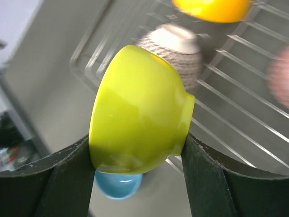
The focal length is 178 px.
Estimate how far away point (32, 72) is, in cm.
54.7
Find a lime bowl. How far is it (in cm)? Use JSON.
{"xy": [137, 113], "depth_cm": 10.7}
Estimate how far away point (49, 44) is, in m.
0.523
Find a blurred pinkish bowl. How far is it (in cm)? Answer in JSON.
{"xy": [279, 74], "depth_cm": 23.9}
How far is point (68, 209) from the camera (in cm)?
8.2
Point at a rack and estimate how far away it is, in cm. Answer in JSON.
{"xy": [234, 91], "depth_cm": 30.5}
